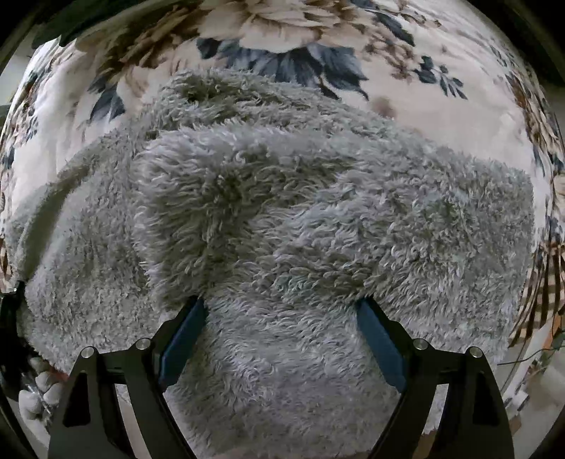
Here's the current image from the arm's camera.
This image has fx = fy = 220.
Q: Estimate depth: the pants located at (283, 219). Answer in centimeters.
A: 10.0
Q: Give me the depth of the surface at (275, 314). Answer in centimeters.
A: 10.8
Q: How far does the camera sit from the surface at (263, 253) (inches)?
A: 4.0
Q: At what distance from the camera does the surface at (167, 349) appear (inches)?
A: 2.6
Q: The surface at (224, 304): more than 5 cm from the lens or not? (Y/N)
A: Y
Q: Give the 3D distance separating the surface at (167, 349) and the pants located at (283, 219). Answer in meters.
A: 0.075
